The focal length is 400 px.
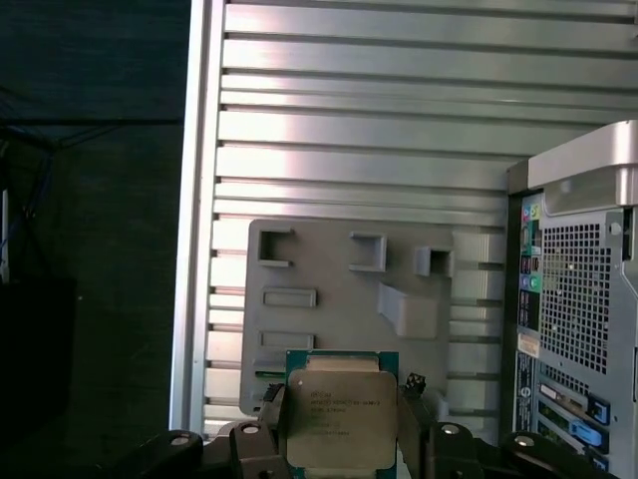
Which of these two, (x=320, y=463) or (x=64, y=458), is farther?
(x=64, y=458)

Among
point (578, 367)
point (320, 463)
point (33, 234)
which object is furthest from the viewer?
point (33, 234)

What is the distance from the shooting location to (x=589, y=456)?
29.7 centimetres

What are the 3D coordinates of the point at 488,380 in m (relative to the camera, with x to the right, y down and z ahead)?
(0.185, 0.147, 0.425)

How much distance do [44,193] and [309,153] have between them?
121.7cm

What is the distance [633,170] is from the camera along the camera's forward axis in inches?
10.32

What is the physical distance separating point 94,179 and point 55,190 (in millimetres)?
132

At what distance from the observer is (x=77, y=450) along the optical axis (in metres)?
1.255

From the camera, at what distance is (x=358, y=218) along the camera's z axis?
42.8cm

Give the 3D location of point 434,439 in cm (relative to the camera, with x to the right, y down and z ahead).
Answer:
(3.1, 5.3, 10.6)

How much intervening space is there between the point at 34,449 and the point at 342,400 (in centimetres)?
155.7

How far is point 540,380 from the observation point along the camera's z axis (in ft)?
1.247

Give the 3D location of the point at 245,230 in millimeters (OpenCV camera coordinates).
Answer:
(-78, -16, 428)

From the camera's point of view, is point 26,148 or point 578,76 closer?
point 578,76

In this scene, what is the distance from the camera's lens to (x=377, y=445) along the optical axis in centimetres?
15.3

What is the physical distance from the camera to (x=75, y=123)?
1.081m

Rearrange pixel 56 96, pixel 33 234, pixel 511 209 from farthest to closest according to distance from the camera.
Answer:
pixel 56 96 → pixel 33 234 → pixel 511 209

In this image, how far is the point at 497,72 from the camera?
1.404ft

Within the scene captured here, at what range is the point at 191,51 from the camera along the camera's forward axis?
1.412 ft

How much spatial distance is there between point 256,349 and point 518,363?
273 millimetres

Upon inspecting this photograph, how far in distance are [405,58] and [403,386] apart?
38.3 centimetres

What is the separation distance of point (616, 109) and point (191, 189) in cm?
47.2

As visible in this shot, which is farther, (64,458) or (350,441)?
(64,458)
